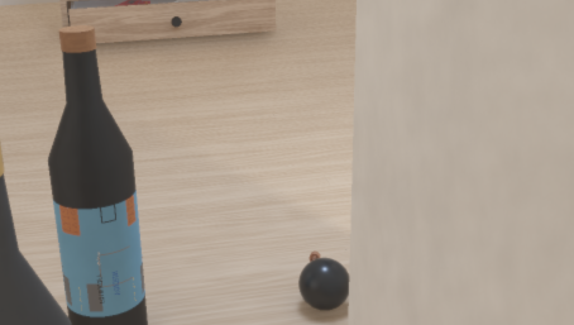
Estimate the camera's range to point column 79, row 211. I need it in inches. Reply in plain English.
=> Maybe 25.6 inches.
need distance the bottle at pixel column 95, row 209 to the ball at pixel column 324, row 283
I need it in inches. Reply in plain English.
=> 9.4 inches or so.
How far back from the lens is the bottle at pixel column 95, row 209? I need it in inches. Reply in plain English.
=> It's roughly 25.6 inches from the lens.
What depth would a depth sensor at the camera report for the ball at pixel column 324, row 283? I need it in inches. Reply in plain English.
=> The ball at pixel column 324, row 283 sits about 29.3 inches away.
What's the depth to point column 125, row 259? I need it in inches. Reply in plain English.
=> 26.8 inches or so.
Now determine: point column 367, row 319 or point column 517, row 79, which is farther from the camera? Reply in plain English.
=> It's point column 367, row 319.
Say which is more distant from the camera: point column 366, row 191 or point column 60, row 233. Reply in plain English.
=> Point column 60, row 233, I'd say.
